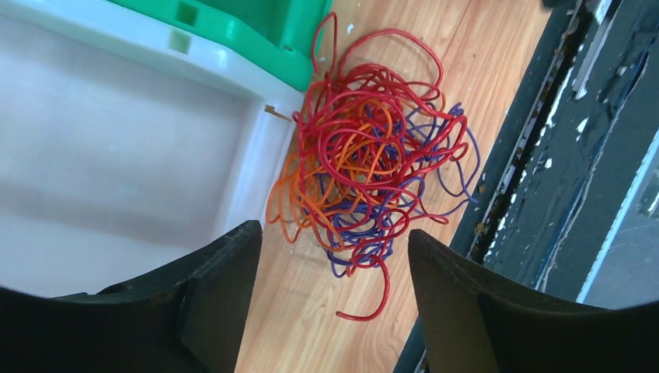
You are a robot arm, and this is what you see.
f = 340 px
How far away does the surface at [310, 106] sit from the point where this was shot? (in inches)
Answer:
7.6in
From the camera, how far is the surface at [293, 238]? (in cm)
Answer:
22.7cm
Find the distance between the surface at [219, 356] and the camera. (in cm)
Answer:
9.9cm
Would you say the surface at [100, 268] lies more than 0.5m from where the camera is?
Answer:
no
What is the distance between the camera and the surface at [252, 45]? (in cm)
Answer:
13.3cm
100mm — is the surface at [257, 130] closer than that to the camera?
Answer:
no
